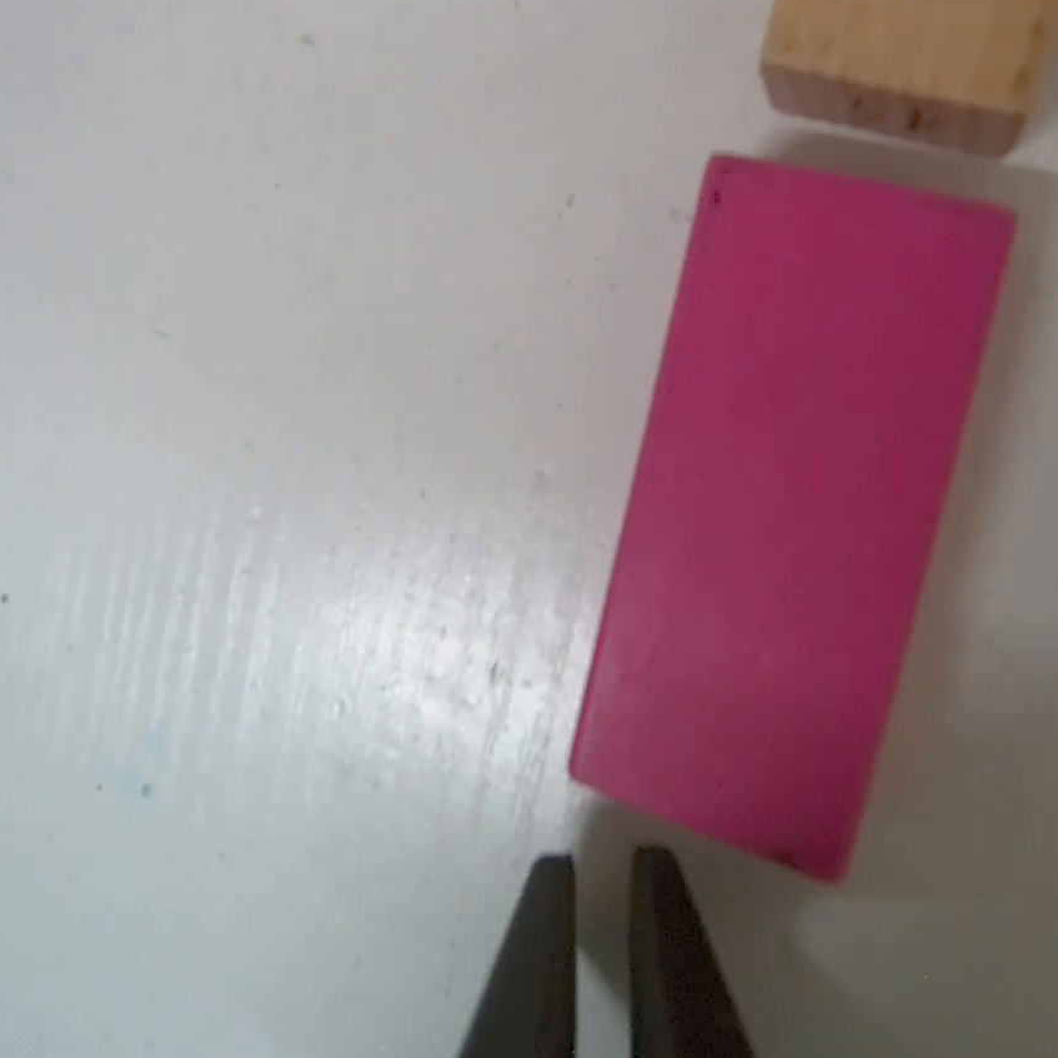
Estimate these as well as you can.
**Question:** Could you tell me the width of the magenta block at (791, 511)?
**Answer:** 0.029 meters

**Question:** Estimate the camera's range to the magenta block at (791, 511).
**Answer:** 0.082 meters

